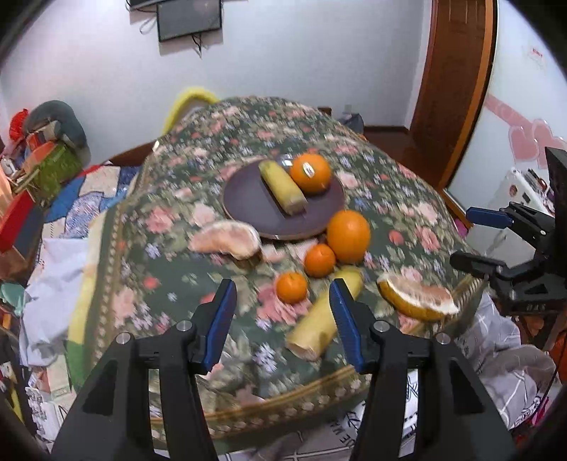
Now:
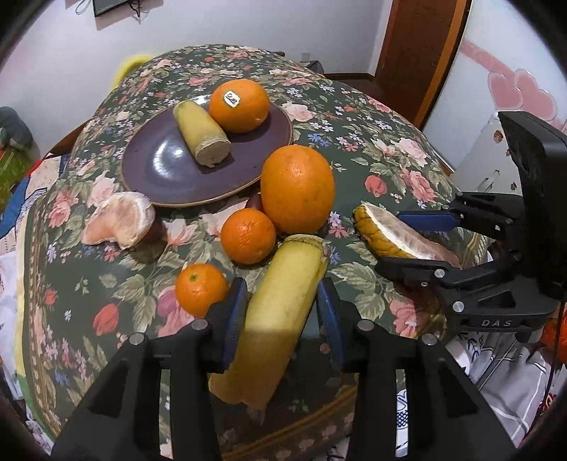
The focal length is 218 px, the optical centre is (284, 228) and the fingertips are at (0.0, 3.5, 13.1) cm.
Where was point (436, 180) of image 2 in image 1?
[442, 235]
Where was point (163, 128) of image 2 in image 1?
[251, 178]
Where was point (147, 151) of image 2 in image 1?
[241, 193]
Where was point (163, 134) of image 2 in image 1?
[252, 182]
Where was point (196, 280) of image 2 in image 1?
[294, 281]
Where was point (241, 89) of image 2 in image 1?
[315, 164]
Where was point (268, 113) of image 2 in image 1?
[329, 181]
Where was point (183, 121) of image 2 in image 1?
[271, 178]
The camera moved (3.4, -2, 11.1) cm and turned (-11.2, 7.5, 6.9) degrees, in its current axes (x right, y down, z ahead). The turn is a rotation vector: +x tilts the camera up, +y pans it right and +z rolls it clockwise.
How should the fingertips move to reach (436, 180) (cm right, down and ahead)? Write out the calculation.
In image 1: (442, 235)
Lens distortion: too large to triangulate
Depth: about 23.6 cm
Right of the camera: about 20.4 cm
Down from the camera: about -6.4 cm
Offset = (right, down, depth) - fingertips = (20.4, -6.4, 23.6) - (0.0, 3.5, 13.1) = (20.4, -9.9, 10.5) cm
If I closed now, would that point be between the fingertips? no
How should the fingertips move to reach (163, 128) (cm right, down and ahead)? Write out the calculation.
In image 1: (251, 178)
Lens distortion: too large to triangulate
Depth: about 22.1 cm
Right of the camera: about -15.1 cm
Down from the camera: about -12.5 cm
Offset = (right, down, depth) - fingertips = (-15.1, -12.5, 22.1) - (0.0, 3.5, 13.1) = (-15.1, -16.0, 9.0) cm
If I closed now, would that point be between the fingertips? no
